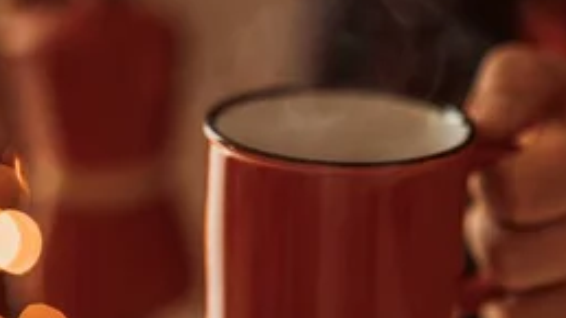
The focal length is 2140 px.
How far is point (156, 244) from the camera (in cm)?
93.1
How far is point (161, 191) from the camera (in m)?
0.938
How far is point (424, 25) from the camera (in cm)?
86.4
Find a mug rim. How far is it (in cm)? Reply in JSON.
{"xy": [319, 161], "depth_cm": 63.1}
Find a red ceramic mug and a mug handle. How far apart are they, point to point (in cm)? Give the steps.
Red ceramic mug: pixel (336, 246), depth ≈ 63.8 cm
Mug handle: pixel (477, 281), depth ≈ 68.3 cm
Difference across the image ≈ 4.5 cm
Depth difference = 68.3 - 63.8 = 4.5 cm
Distance = sqrt(difference across the image^2 + depth difference^2) = sqrt(4.5^2 + 4.5^2) = 6.4 cm
